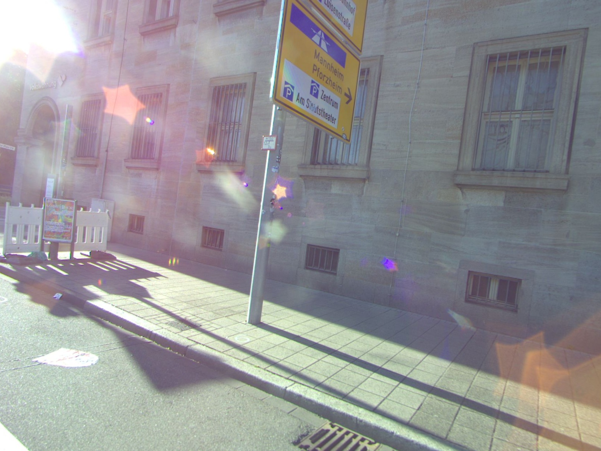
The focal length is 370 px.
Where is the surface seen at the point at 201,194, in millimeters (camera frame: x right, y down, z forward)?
(-2660, -783, 10121)

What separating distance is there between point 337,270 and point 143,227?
6.83 m

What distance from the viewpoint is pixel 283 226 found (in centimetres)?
848

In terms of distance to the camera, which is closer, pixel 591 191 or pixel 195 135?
pixel 591 191

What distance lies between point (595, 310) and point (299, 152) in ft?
19.9

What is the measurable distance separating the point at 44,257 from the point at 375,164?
709 cm

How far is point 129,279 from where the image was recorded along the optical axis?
23.2 feet

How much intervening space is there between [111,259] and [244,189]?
348 cm

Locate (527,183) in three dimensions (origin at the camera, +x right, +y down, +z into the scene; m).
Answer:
(3.61, -0.64, 5.77)

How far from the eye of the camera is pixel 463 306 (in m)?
6.24

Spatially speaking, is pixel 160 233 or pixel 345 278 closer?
pixel 345 278

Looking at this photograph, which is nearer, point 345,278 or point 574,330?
point 574,330

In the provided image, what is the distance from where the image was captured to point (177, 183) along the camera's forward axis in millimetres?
10747

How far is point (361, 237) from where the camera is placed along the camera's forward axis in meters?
7.39

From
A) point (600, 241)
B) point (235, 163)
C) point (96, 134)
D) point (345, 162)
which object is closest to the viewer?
point (600, 241)

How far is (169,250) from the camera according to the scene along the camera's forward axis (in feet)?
35.0

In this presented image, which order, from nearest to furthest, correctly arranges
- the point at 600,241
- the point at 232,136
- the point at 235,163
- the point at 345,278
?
the point at 600,241, the point at 345,278, the point at 235,163, the point at 232,136

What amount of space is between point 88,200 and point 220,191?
637cm

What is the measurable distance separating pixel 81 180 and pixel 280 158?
37.1 feet

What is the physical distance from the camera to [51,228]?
26.6ft

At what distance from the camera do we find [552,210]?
563 centimetres

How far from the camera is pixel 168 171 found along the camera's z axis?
1097 centimetres

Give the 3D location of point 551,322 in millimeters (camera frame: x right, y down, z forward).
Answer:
(3877, 1440, 5518)
